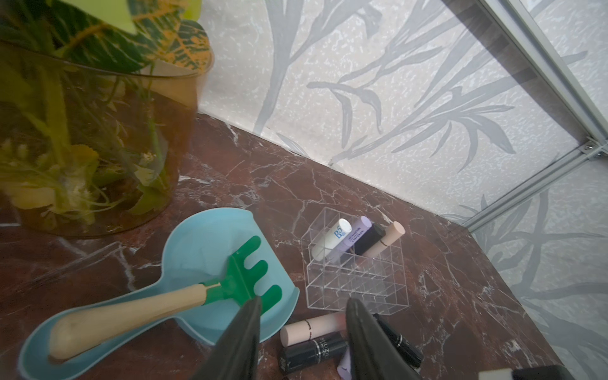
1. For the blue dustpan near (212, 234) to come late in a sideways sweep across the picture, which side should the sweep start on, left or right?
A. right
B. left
A
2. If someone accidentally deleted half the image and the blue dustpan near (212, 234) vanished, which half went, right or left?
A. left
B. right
A
